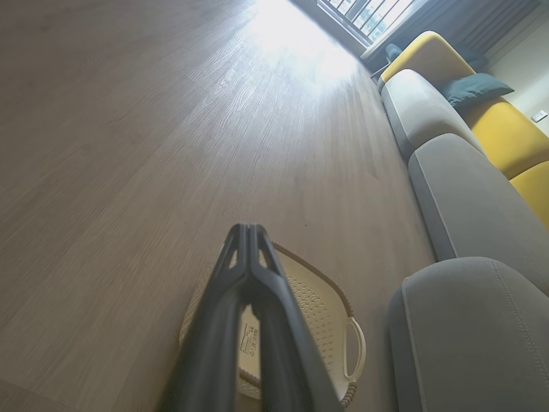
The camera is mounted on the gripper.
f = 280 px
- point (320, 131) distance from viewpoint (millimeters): 1368
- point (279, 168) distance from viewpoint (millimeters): 980
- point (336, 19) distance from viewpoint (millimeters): 3115
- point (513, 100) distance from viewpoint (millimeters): 2431
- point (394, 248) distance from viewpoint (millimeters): 1156
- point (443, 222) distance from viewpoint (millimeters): 1312
